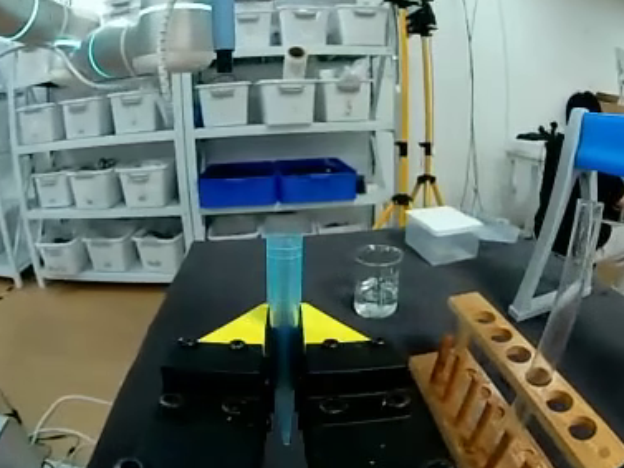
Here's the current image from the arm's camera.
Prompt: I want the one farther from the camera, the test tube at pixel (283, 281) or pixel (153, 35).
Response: pixel (153, 35)

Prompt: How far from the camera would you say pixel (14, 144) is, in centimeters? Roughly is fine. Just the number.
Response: 153

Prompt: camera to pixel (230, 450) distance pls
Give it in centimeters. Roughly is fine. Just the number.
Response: 7

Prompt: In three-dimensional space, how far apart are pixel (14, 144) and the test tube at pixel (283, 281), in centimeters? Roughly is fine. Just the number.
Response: 236

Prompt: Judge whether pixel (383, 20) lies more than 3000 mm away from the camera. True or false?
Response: False

